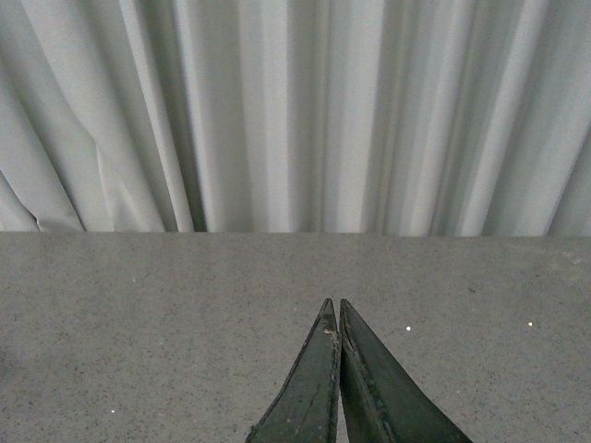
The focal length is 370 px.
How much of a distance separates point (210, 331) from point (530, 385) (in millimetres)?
380

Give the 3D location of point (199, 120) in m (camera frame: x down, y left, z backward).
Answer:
(-0.169, 0.155, -0.588)

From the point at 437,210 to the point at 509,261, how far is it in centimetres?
15.1

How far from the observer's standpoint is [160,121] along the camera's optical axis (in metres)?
0.580

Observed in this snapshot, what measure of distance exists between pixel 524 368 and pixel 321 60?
0.507 m

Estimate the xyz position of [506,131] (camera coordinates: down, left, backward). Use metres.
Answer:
(-0.153, -0.341, -0.590)

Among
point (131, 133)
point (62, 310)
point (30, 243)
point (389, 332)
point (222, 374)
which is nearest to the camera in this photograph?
point (222, 374)

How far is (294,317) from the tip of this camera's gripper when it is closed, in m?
0.411

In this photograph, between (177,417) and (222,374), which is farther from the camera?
(222,374)

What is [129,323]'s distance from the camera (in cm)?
48.9

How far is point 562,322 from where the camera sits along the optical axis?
19.07 inches

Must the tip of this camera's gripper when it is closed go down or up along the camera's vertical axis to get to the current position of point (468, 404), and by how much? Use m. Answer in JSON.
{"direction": "down", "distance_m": 0.166}

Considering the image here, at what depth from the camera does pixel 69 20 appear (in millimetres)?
488

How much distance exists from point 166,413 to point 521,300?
48.7 centimetres

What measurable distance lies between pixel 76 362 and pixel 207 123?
15.11 inches

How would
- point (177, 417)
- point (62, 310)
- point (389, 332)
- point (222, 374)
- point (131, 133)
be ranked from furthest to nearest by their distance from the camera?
point (131, 133) → point (62, 310) → point (389, 332) → point (222, 374) → point (177, 417)

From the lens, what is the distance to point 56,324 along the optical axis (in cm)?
48.9

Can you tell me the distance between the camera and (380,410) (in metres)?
0.063

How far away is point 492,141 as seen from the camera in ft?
1.970

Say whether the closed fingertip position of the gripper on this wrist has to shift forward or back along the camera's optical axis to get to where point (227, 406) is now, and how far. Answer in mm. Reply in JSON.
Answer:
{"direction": "forward", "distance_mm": 285}

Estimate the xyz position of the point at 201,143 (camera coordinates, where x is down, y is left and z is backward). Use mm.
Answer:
(-137, 156, -609)

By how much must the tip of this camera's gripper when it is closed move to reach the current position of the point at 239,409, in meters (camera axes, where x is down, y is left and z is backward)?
(0.170, 0.067, -0.282)

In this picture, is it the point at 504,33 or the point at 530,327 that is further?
the point at 504,33

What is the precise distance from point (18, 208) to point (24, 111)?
18.7 centimetres

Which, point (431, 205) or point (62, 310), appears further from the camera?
point (431, 205)

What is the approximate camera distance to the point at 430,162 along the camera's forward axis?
616mm

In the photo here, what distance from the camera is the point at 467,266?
1.950ft
